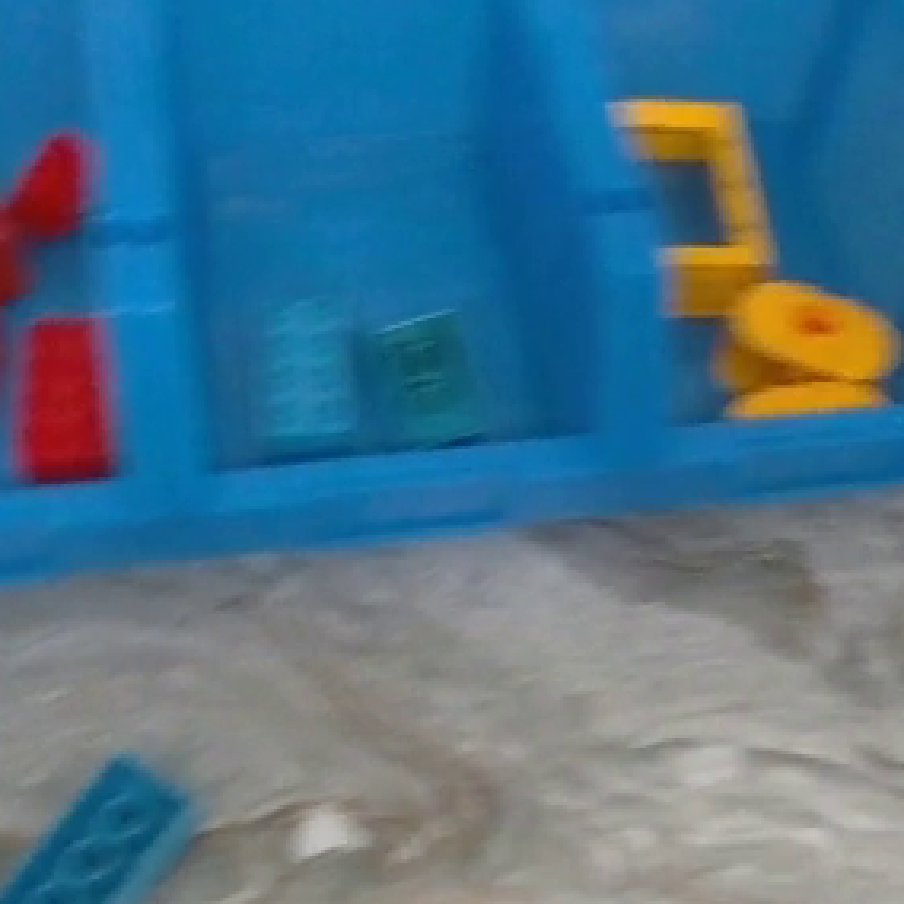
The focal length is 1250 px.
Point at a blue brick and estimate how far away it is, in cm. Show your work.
Pixel: (84, 880)
Opposite edges: (53, 831), (142, 903)
Apparent size = sqrt((142 - 53)^2 + (903 - 831)^2) = 114 px
True size: about 3.5 cm
Depth = focal length * true size / apparent size = 1250 * 3.5 / 114 = 38.4 cm
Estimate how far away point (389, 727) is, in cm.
42.7
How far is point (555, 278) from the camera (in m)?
0.449
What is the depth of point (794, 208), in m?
0.564
